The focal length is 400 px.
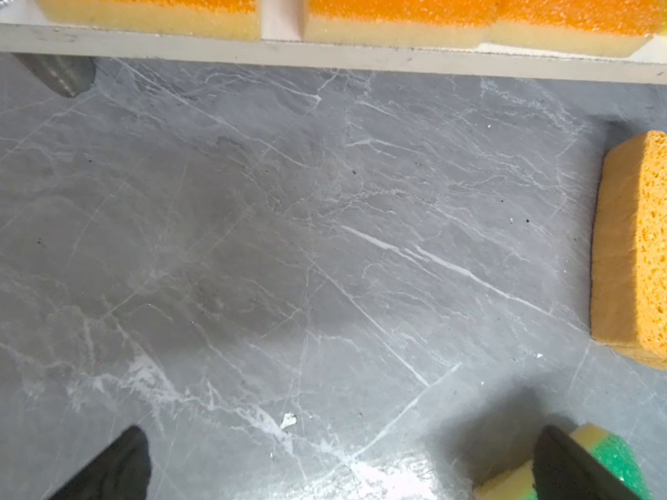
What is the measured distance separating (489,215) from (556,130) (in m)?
0.069

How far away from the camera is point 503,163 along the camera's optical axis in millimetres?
225

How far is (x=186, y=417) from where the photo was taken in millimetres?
189

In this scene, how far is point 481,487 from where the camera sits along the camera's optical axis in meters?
0.200

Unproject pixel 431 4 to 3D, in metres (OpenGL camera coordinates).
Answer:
(0.034, 0.080, -0.133)

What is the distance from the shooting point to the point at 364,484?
0.198 m

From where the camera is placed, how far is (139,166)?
0.195 m

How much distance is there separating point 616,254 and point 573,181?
1.82 inches

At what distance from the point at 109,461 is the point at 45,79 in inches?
6.62

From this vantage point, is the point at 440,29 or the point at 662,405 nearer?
the point at 440,29

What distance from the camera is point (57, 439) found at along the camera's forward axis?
0.181 metres

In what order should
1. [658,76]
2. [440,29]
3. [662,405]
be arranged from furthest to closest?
[662,405], [658,76], [440,29]

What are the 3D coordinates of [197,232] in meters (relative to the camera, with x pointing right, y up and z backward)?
(-0.066, 0.009, -0.197)

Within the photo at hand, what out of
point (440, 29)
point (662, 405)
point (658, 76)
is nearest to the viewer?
point (440, 29)

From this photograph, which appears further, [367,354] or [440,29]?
[367,354]

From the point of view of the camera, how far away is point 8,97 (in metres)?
0.189

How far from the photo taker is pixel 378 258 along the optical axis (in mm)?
209

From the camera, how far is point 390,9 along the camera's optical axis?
0.432ft

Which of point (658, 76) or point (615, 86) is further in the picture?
point (615, 86)

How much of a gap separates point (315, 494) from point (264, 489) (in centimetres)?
2.4

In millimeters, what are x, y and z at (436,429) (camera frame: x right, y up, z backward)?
(52, -84, -205)

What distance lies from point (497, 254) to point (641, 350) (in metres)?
0.080

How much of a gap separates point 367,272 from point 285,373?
61 mm
